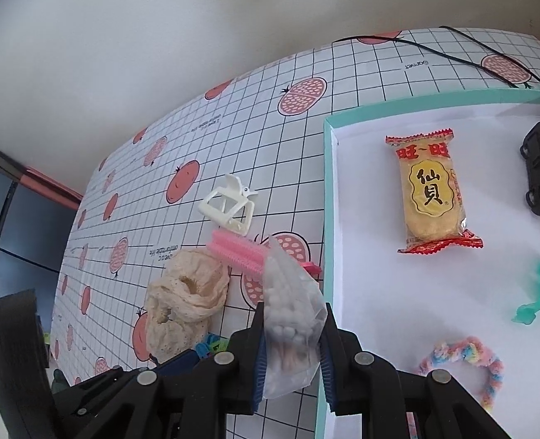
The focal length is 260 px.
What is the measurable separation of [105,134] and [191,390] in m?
0.951

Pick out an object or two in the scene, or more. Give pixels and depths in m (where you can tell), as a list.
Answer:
- pastel hair tie (476,360)
- snack pack (432,193): 0.134 m
- cream scrunchie (186,303): 0.197 m
- swab bag (291,316): 0.088 m
- pink comb clip (236,253): 0.212 m

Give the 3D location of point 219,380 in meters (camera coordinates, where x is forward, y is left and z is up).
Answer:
(0.066, 0.016, -0.048)

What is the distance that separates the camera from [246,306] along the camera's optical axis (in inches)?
8.29

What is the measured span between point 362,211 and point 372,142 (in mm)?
66

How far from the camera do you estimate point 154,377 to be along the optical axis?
62 millimetres

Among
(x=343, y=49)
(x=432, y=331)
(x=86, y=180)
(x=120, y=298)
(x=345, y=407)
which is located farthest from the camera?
(x=86, y=180)

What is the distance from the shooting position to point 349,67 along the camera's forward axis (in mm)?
270

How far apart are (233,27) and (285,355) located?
0.512 metres

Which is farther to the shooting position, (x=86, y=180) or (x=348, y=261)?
(x=86, y=180)

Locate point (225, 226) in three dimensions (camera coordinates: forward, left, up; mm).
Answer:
(227, 40, -6)

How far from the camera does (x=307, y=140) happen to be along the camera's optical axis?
0.252 m

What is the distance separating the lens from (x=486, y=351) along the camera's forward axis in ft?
0.300

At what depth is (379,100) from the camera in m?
0.225

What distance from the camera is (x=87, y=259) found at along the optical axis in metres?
0.495

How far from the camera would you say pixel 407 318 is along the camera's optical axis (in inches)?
5.41

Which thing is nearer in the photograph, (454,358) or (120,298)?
(454,358)

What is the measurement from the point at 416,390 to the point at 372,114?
204 mm
